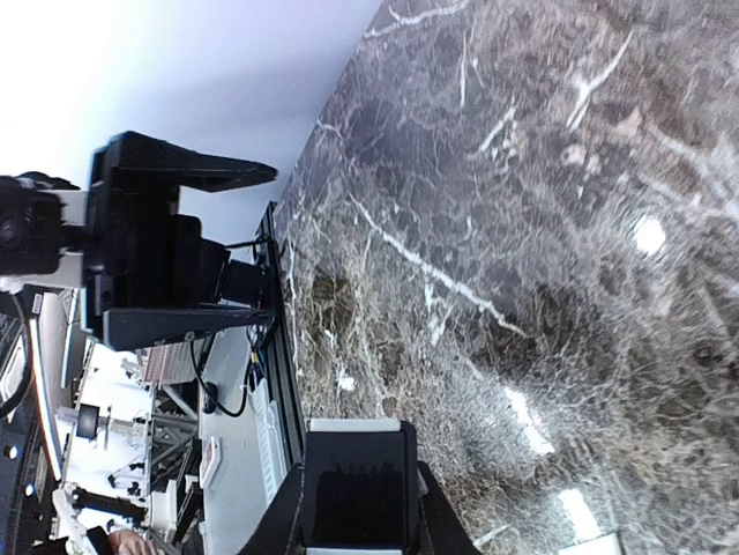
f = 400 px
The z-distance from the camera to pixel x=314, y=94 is 611 mm.
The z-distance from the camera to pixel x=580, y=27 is 186 mm.
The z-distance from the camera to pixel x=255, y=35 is 533 mm.
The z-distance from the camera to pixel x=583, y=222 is 170 mm.
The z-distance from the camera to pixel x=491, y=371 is 200 mm.
